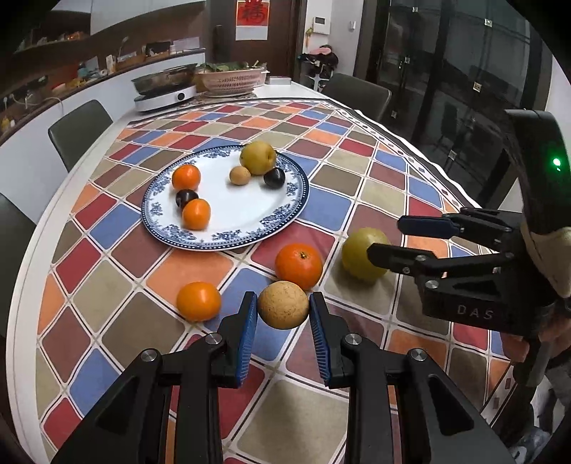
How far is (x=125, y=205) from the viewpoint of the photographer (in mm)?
254

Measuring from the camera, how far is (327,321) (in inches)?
3.57

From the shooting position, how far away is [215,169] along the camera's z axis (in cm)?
30.4

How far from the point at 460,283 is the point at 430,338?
12.0 centimetres

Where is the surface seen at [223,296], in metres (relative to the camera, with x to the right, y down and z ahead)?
(-0.052, 0.047, 0.183)

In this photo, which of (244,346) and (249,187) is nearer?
(244,346)

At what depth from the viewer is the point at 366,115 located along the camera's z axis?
23.44 inches

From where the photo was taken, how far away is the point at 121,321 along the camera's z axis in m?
0.154

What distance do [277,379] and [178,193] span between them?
21.6 cm

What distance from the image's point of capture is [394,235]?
24.5 centimetres

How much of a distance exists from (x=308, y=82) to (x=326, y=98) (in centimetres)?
151.8

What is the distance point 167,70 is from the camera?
47.7 centimetres

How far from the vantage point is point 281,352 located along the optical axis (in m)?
0.155

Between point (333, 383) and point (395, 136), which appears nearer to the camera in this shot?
point (333, 383)

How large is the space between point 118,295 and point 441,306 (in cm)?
25.8

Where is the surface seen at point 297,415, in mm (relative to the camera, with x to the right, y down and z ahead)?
(11, 125, 122)

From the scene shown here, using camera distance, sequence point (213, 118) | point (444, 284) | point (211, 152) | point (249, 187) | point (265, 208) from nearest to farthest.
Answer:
point (444, 284)
point (265, 208)
point (249, 187)
point (211, 152)
point (213, 118)
